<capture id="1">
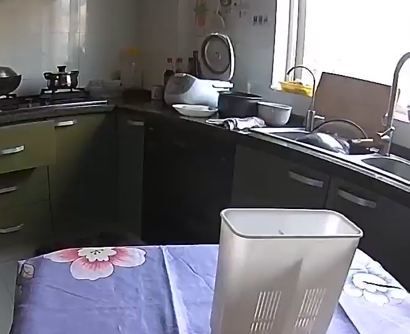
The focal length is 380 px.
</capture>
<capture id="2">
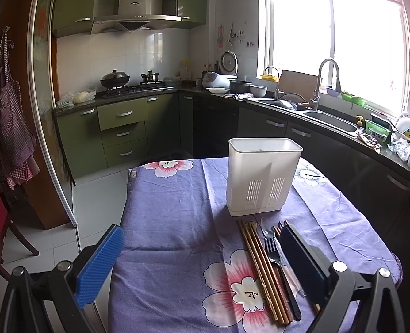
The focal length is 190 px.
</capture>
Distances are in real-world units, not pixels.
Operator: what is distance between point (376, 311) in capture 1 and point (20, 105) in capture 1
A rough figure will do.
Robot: Looks like 1.8 m.
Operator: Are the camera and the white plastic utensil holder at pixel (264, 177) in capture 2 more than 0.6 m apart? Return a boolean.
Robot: false
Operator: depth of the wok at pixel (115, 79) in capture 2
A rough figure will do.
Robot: 1.6 m or so.
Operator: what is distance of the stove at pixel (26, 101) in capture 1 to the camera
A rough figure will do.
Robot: 1.8 m.
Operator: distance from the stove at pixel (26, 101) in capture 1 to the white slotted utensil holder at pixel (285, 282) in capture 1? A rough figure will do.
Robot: Best guess: 1.9 m.
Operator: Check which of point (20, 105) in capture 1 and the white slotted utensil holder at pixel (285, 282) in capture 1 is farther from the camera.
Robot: Point (20, 105) in capture 1 is further away.
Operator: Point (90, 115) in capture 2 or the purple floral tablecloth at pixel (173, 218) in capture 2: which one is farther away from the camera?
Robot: Point (90, 115) in capture 2 is more distant.
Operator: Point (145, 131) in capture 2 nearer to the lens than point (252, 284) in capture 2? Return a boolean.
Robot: false
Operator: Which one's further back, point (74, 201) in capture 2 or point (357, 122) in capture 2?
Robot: Point (74, 201) in capture 2 is deeper.
